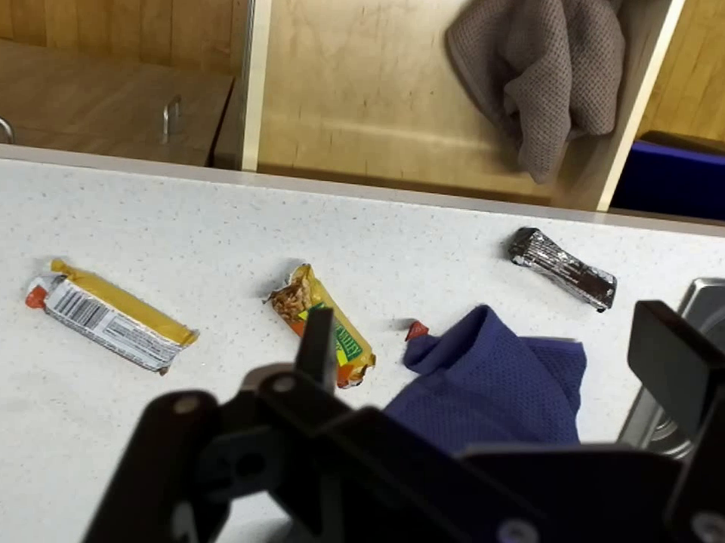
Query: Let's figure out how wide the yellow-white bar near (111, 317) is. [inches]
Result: 1.8
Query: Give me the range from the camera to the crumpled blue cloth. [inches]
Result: 19.7
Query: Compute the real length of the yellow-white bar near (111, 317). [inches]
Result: 4.7
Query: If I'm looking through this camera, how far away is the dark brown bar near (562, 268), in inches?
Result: 18.8
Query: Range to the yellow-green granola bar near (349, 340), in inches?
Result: 18.6
